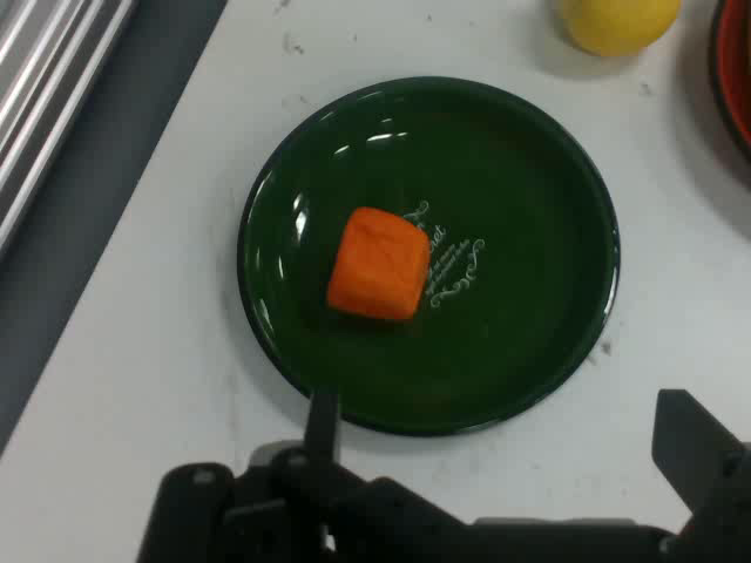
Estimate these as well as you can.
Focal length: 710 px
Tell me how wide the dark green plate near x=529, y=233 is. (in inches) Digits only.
8.7
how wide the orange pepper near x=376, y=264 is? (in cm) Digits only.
5.3
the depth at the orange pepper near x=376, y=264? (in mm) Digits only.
386
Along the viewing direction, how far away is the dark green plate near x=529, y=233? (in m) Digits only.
0.433
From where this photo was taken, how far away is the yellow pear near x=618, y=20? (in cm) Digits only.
43.0
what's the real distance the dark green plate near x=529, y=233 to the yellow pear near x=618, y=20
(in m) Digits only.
0.138
